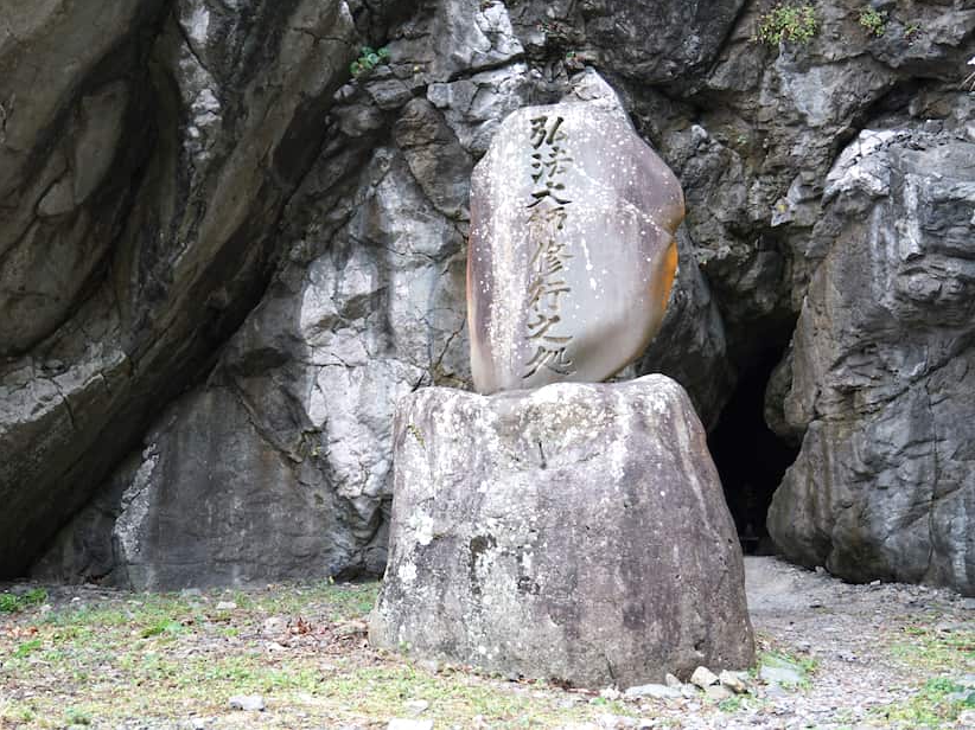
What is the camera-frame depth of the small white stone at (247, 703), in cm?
409.8
